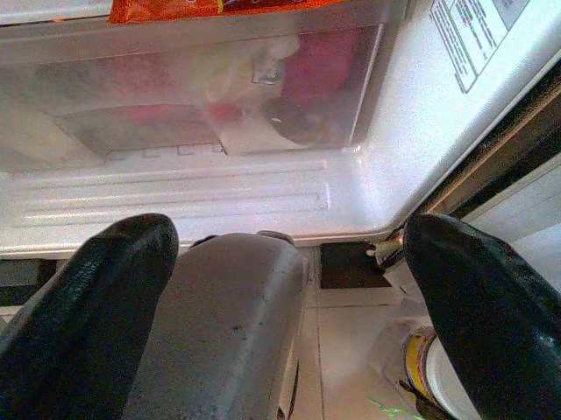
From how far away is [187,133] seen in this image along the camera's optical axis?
0.442m

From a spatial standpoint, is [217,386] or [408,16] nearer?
[217,386]

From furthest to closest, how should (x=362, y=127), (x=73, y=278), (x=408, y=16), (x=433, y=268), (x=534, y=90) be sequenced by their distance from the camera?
(x=362, y=127), (x=408, y=16), (x=534, y=90), (x=433, y=268), (x=73, y=278)

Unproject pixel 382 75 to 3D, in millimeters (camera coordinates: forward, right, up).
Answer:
(334, 96, 122)

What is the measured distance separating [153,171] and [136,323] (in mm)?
423

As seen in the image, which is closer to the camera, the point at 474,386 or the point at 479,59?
the point at 474,386

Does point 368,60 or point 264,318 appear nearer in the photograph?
point 264,318

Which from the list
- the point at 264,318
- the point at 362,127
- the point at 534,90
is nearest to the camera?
the point at 264,318

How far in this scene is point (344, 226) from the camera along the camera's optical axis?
1.424ft

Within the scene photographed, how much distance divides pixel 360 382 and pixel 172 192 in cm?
40.5

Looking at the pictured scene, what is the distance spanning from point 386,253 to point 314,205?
106 millimetres

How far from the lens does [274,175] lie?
0.465 m

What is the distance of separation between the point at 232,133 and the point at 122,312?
388mm

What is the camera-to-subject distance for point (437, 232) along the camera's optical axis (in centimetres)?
8.5

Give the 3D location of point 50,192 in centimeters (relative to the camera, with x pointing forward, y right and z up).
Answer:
(47.9, -31.1, 1.7)

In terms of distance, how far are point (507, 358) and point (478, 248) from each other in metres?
0.020

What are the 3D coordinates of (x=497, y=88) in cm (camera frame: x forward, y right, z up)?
(19.3, 11.8, 6.4)

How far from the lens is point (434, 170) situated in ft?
0.915

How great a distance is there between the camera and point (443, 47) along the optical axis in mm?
227

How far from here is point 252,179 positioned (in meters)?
0.464

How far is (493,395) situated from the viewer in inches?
2.61

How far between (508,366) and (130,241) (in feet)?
0.249

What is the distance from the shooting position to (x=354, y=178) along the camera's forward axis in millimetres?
453
